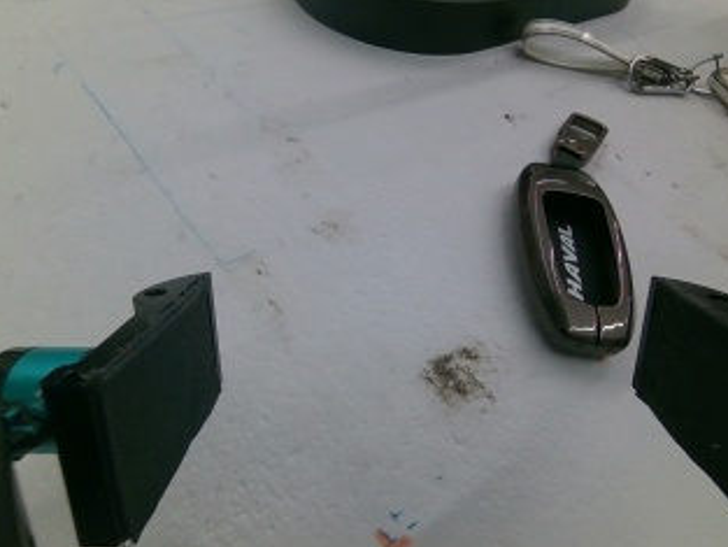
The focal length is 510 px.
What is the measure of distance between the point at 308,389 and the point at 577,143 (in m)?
0.176

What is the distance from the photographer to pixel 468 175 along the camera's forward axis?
0.226 metres

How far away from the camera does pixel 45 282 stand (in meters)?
0.164

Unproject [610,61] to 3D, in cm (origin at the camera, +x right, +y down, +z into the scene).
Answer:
(15.7, -13.5, 31.6)

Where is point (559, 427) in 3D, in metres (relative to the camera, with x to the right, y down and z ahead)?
(0.061, 0.048, 0.155)

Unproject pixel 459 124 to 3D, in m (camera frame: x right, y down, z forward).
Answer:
(0.048, -0.074, 0.251)

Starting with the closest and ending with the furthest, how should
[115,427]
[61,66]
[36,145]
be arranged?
[115,427], [36,145], [61,66]

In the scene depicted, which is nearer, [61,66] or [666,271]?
[666,271]

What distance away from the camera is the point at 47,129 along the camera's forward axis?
8.28 inches

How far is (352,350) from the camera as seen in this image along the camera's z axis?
163mm

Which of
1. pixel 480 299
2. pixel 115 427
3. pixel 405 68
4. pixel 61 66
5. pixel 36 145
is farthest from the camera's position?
pixel 405 68

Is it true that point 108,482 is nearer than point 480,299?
Yes

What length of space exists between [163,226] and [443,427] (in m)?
0.120

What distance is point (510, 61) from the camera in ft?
0.980

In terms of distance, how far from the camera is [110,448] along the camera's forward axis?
63 millimetres

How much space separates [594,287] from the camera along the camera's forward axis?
0.179 m

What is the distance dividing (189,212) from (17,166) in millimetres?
69

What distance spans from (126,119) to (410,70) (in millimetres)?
147

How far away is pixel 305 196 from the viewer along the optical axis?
205 millimetres

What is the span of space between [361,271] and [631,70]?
0.232 m

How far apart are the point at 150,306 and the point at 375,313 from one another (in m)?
0.098

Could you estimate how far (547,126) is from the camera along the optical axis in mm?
259

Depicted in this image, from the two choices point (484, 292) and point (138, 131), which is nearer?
point (484, 292)
